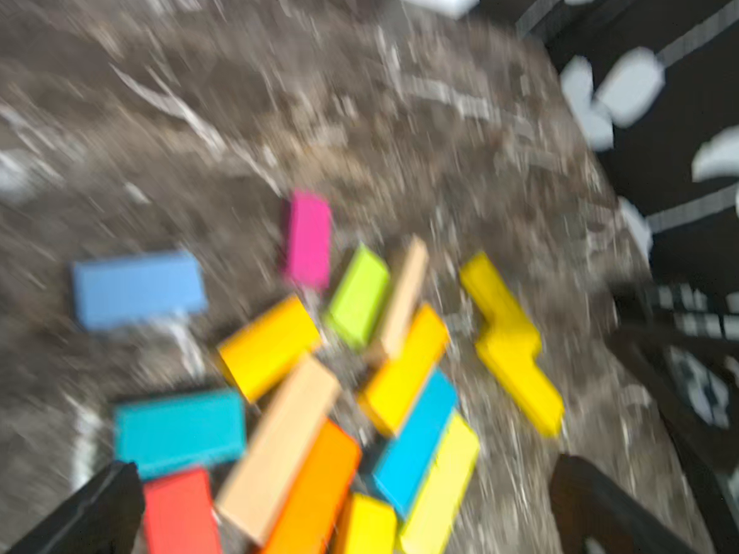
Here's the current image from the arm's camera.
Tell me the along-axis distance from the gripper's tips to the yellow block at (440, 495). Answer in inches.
4.4 inches

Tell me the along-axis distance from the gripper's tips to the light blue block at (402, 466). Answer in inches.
4.6 inches

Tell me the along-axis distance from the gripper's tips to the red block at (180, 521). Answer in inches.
2.3 inches

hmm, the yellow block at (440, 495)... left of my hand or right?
right

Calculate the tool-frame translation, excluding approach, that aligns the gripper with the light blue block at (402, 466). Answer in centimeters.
4.0 centimeters to the right and 15.5 centimeters down

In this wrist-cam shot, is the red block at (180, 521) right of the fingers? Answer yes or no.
no

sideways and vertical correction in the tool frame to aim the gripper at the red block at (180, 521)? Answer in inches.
2.9 inches to the left and 4.5 inches down

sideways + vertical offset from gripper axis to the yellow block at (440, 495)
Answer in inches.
2.6 inches to the right and 6.9 inches down

